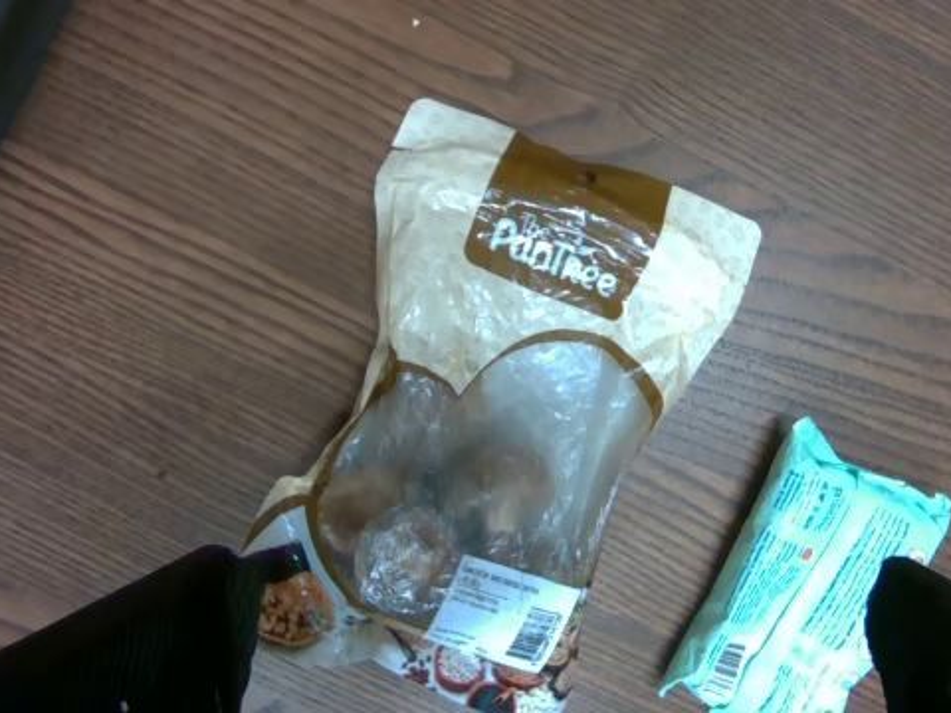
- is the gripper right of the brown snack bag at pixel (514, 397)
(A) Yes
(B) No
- A
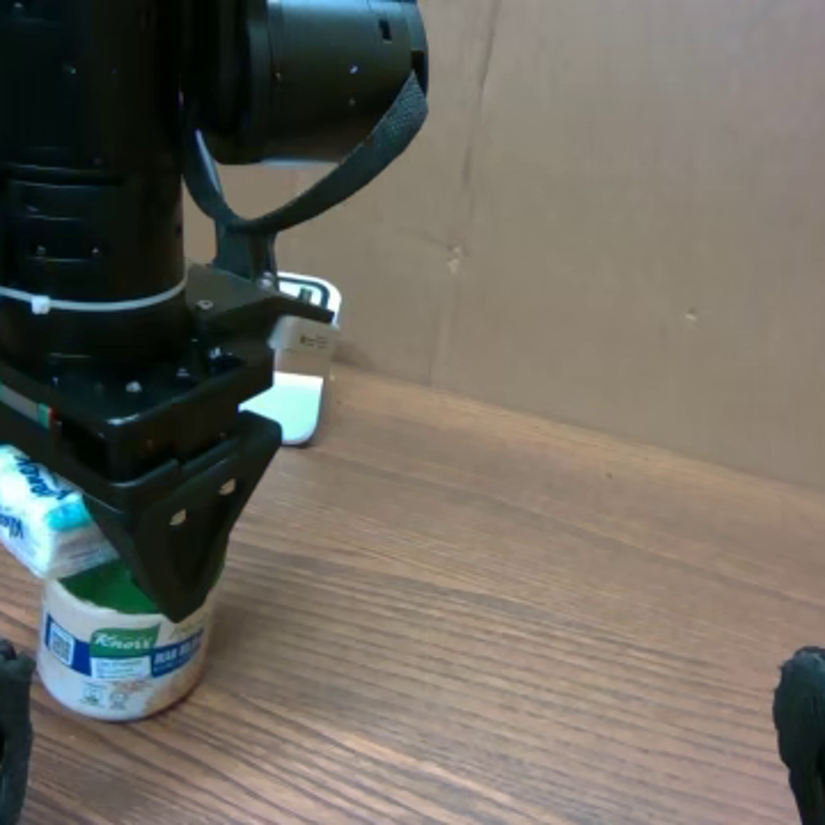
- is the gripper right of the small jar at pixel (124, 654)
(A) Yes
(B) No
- A
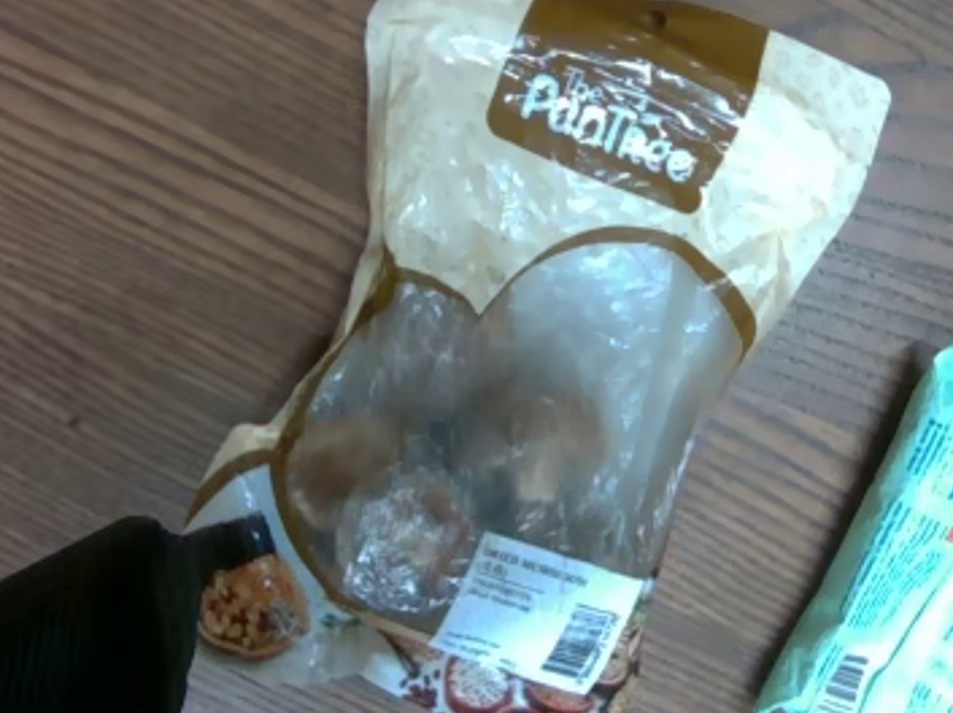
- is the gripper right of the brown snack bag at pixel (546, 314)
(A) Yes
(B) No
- A
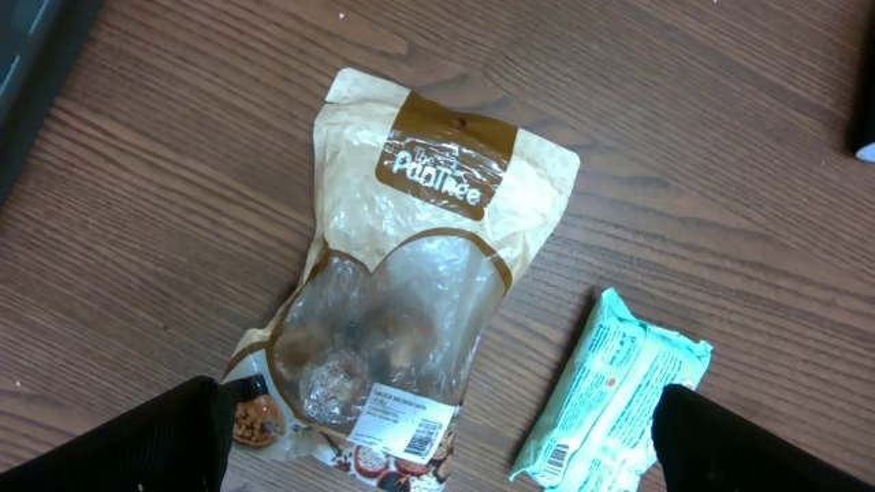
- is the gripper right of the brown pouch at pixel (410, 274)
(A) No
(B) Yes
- B
